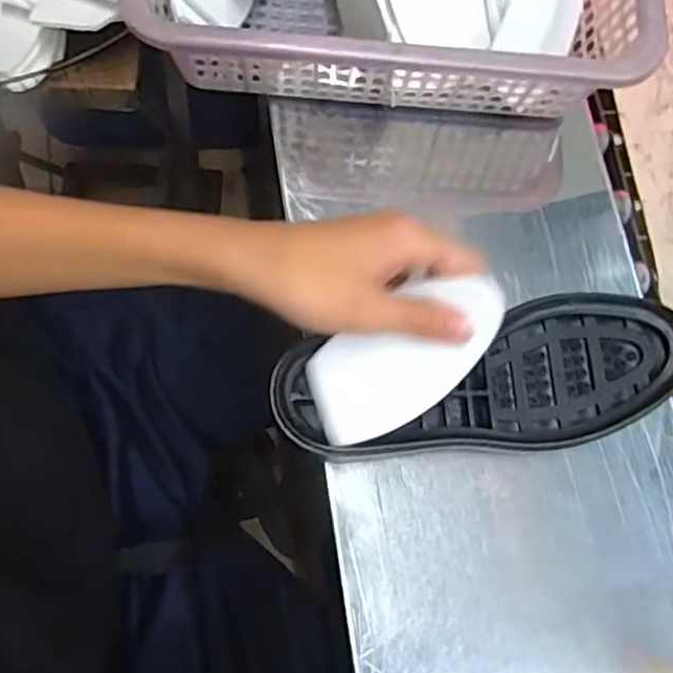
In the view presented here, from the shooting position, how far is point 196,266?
1.042ft

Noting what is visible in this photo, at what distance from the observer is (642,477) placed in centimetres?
39.8

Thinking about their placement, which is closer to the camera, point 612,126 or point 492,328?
point 492,328

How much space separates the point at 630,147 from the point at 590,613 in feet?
1.114

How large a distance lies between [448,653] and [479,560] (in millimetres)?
55

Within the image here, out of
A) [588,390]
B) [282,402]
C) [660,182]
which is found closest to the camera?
[282,402]

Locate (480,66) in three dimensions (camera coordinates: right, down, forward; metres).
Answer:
(0.084, -0.157, 0.377)

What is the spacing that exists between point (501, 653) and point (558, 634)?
3.5 cm

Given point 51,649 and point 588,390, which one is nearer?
point 51,649

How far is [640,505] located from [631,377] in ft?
0.258

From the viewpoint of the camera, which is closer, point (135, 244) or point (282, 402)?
point (135, 244)

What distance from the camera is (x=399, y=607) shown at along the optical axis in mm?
362

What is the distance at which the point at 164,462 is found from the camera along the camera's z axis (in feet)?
1.482

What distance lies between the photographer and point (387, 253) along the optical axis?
1.033ft

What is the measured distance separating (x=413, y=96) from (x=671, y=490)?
303 mm

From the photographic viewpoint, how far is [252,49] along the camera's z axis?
36.9 cm

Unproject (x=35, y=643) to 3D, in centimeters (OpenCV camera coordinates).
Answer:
(-13.5, 13.7, 27.7)

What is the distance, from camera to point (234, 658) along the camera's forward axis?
48.8 centimetres

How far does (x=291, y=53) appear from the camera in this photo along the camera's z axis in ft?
1.216

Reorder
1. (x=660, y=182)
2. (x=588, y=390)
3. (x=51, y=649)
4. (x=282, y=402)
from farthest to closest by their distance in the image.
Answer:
(x=660, y=182), (x=588, y=390), (x=282, y=402), (x=51, y=649)

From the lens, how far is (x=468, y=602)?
36.8cm

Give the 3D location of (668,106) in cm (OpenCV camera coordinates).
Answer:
(25.8, -17.8, 50.6)

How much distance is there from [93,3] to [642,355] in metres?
0.480
